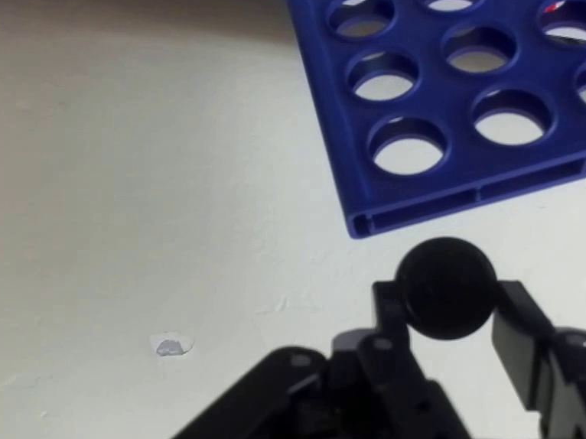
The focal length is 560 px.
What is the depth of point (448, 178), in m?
0.17
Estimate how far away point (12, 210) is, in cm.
28.5
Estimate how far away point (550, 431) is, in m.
0.13
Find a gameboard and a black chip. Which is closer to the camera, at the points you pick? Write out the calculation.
Gameboard: pixel (537, 66), depth ≈ 18.9 cm
Black chip: pixel (447, 284), depth ≈ 16.5 cm
Depths: 16.5 < 18.9
Answer: black chip
